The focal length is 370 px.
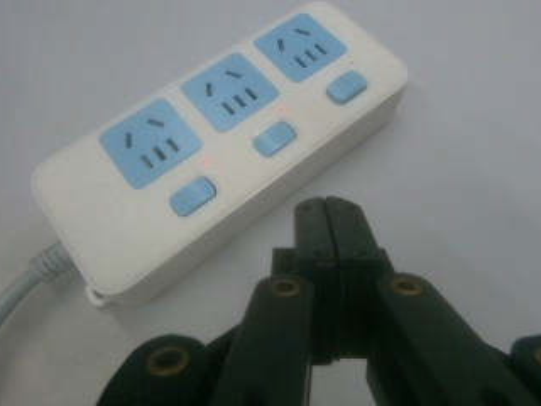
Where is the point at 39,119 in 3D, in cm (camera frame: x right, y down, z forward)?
(-12.4, -4.5, 20.4)

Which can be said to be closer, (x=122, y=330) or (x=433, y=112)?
(x=122, y=330)

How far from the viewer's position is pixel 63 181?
156 millimetres

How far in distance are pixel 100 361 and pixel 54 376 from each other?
1.9 cm

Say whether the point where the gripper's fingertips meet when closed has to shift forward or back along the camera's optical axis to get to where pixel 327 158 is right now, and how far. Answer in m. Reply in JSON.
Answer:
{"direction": "forward", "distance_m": 0.061}

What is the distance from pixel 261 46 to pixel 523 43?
161 mm

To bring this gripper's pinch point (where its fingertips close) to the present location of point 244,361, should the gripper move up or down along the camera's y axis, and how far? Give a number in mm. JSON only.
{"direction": "down", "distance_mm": 17}

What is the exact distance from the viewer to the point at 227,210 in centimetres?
14.8

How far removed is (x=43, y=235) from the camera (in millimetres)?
179

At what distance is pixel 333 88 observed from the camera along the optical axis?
16.5 cm

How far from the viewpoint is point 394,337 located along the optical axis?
6.2cm

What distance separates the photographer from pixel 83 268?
5.59 inches

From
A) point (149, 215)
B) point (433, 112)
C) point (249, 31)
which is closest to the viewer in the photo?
point (149, 215)

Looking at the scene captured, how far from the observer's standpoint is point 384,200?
0.18 m

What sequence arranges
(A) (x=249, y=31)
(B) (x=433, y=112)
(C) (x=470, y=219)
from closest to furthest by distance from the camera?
(C) (x=470, y=219)
(B) (x=433, y=112)
(A) (x=249, y=31)

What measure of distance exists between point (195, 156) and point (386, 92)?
91mm

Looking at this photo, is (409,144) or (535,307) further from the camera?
(409,144)

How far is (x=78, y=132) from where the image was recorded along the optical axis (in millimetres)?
200

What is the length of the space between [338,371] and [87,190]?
0.13 meters

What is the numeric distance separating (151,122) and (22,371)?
4.58 inches

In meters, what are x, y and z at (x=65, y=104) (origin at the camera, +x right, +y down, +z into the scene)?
(-0.112, -0.054, 0.207)

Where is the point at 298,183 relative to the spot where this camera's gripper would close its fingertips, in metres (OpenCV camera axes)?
(-0.002, -0.016, 0.062)

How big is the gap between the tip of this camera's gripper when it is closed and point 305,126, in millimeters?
63

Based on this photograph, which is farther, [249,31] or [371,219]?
[249,31]

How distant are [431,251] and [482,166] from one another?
0.06 meters

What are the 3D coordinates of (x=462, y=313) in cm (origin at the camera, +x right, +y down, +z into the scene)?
(8.5, 4.9, 15.7)

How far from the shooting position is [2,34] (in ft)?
0.74
